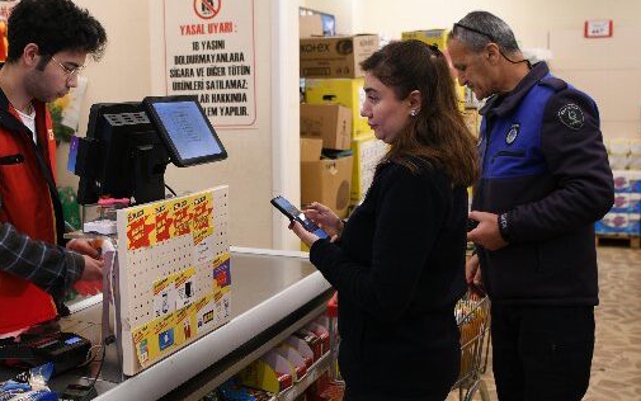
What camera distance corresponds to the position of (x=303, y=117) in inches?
184

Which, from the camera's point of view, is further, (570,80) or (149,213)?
(570,80)

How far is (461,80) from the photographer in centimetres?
283

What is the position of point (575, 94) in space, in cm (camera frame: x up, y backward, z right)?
(35, -267, 84)

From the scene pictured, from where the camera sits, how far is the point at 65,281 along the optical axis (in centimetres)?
194

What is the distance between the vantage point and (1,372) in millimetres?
1785

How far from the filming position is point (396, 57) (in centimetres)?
193

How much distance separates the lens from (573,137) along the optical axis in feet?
8.55

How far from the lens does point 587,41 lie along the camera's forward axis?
1151cm

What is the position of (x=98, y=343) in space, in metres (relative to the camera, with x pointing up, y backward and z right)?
(-0.37, -2.01, -0.58)

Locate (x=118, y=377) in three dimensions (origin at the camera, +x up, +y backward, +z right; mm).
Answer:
(-396, -1731, -451)

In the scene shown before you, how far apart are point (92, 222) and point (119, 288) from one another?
0.76 feet

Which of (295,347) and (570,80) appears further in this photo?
(570,80)

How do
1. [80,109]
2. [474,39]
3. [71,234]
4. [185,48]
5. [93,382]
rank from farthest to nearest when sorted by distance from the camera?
[80,109] → [185,48] → [474,39] → [71,234] → [93,382]

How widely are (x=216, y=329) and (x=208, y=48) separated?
2.15 m

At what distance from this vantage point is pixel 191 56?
3945 millimetres

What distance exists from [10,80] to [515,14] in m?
11.4

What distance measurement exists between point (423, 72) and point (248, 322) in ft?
2.76

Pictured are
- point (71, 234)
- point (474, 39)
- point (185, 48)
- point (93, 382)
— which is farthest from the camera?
point (185, 48)

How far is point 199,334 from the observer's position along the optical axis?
6.44 feet

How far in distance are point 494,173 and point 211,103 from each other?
1.67m

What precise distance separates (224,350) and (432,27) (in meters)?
11.7

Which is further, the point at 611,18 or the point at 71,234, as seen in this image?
the point at 611,18
